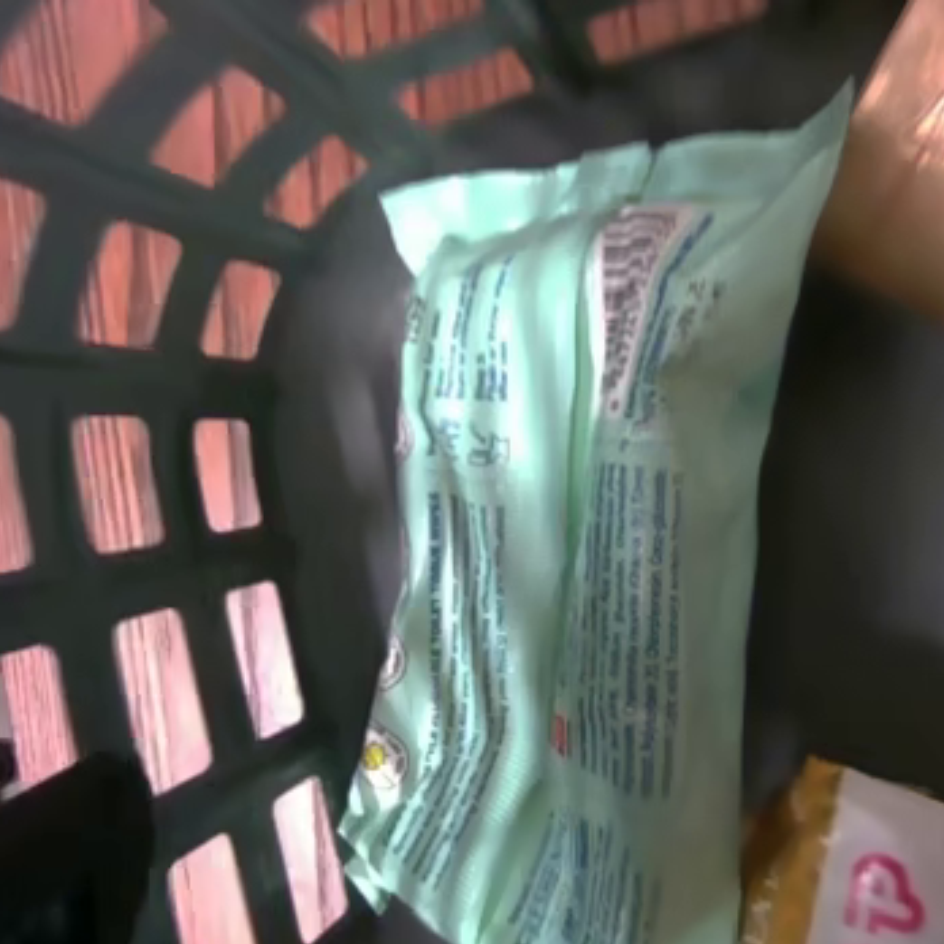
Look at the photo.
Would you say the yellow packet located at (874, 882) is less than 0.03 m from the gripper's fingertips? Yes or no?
No.
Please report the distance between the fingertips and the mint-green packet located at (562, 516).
0.041 m.
